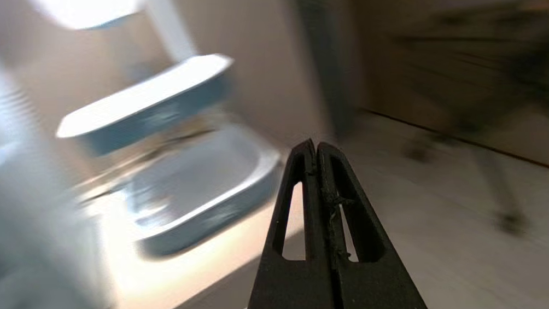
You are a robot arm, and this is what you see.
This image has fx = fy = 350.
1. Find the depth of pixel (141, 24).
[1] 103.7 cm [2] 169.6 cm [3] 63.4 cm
[1]
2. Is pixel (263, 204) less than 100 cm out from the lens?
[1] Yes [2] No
[1]
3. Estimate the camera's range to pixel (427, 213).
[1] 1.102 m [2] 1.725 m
[2]
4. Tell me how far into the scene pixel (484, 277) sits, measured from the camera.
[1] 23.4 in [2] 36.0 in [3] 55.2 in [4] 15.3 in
[3]
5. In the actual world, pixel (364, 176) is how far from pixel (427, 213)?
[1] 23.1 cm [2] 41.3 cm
[2]
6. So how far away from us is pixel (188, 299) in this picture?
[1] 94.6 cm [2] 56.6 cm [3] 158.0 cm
[2]
